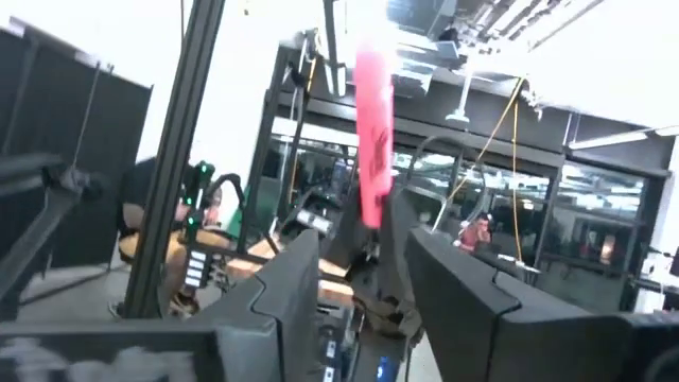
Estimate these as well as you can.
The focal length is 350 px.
(1) width of the pink highlighter @ column 371, row 72? In mm, please. Number only.
Solution: 17
(2) Checking: how far is the pink highlighter @ column 371, row 72 from my camera right now? In mm, please. Number only.
Solution: 152
